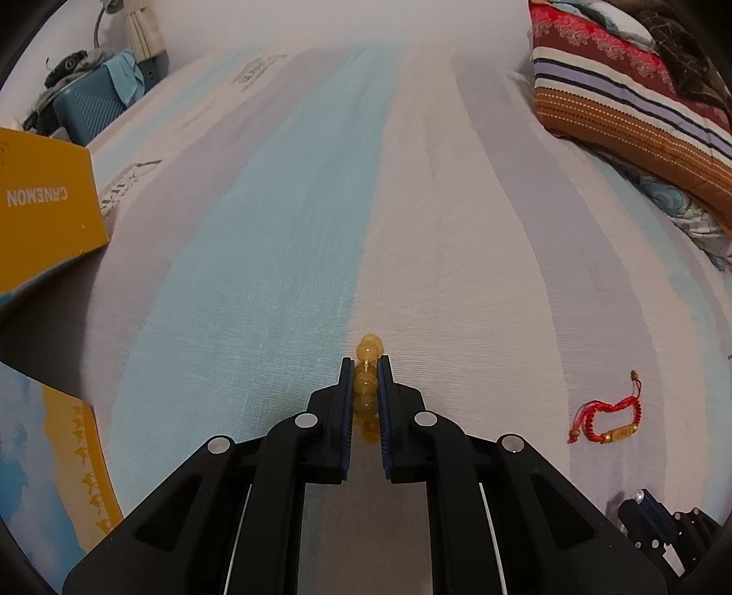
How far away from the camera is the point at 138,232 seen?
215 mm

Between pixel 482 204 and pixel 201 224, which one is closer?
pixel 201 224

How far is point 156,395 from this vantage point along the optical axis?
0.14 metres

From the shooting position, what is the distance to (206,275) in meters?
0.19

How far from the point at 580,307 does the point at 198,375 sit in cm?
28.6

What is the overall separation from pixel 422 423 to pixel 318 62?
82.3 cm

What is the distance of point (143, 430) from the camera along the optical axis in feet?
0.40

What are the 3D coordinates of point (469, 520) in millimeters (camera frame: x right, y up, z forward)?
(20, -42, 39)

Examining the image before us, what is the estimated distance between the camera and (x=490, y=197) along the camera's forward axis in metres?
0.26

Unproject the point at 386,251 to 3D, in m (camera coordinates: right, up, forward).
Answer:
(0.017, 0.037, 0.206)

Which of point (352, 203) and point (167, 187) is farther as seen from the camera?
point (167, 187)

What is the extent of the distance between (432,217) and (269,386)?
18.5 cm

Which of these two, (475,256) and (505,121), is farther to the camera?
(505,121)

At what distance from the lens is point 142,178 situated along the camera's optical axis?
281mm

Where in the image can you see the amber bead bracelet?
(366,380)

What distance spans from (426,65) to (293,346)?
0.79 metres

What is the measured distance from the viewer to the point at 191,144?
327 mm

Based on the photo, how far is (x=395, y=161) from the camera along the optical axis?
0.936 feet
